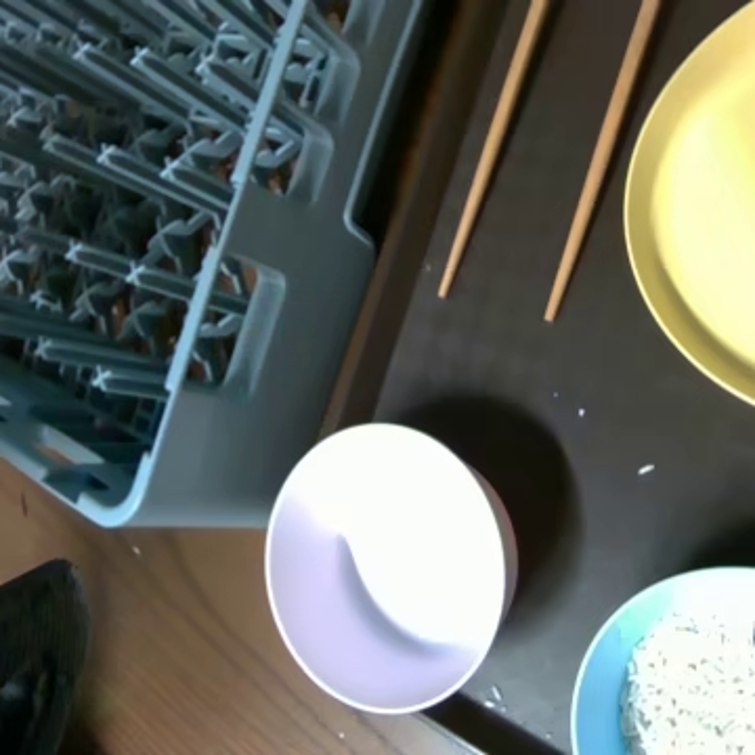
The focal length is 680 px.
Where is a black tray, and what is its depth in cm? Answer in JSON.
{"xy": [571, 401], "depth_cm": 30.5}
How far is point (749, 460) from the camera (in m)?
0.27
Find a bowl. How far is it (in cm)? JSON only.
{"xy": [389, 537], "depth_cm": 33.5}
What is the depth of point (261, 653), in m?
0.37
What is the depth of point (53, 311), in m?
0.47
